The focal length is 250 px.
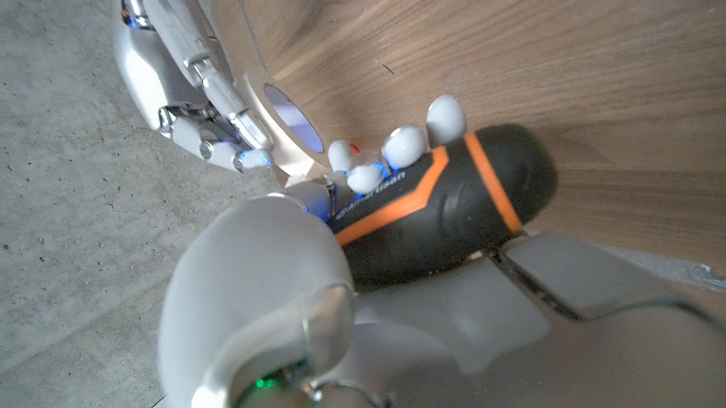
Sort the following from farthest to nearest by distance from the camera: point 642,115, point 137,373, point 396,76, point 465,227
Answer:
point 137,373 → point 396,76 → point 642,115 → point 465,227

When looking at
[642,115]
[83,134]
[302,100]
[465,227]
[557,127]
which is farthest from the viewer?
[83,134]

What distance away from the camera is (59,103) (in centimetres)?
55.3

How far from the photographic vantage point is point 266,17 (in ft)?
1.584

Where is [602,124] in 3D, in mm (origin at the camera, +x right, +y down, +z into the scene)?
(183, -59, 188)

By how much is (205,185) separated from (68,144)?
0.277 meters

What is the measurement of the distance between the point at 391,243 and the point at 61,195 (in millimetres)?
845

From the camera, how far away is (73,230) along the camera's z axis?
1.952ft

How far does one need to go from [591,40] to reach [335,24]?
0.293 m

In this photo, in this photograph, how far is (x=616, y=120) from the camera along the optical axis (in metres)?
0.182

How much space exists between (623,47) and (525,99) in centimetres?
6.1

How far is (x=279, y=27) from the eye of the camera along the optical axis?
18.17 inches

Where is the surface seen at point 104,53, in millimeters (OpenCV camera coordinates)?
(-581, -332, 581)

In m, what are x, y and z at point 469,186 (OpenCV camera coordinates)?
(0.033, -0.007, 0.074)

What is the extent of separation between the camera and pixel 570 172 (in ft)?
0.712

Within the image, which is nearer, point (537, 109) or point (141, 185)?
point (537, 109)

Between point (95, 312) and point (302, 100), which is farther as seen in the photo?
point (95, 312)

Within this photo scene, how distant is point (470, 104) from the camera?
258 millimetres

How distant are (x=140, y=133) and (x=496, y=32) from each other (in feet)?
2.593

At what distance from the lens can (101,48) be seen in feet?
1.888

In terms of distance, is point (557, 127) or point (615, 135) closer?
point (615, 135)

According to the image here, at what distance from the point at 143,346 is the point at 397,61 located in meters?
0.919

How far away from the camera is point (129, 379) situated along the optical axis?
2.294 feet
